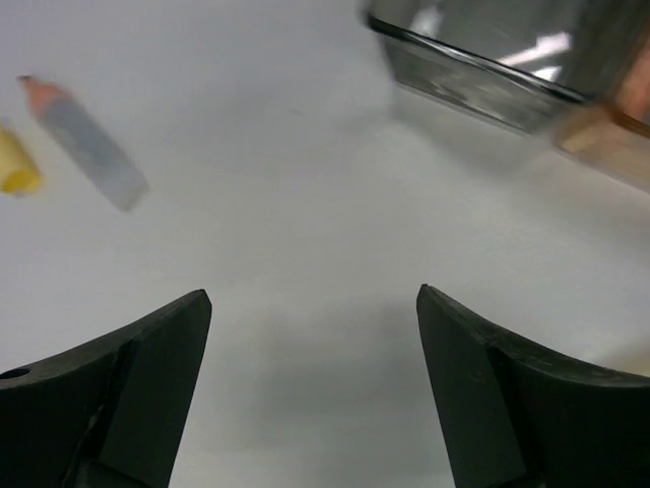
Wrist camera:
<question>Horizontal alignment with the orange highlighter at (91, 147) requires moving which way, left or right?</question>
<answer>left</answer>
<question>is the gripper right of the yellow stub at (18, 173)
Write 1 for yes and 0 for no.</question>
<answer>1</answer>
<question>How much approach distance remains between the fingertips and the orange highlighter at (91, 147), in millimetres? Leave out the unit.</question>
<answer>117</answer>
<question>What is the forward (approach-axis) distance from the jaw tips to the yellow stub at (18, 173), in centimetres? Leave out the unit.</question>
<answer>10.8</answer>
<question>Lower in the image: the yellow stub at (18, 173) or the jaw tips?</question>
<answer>the jaw tips</answer>
